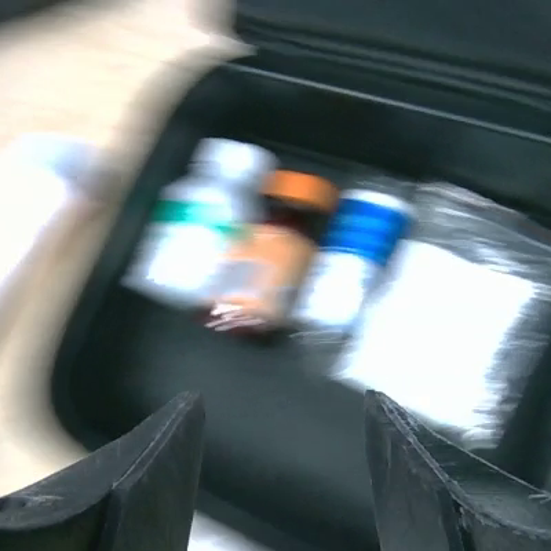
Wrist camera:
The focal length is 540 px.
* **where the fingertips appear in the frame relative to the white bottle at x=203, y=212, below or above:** below
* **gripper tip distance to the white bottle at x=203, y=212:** 19.2 cm
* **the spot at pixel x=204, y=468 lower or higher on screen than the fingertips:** lower
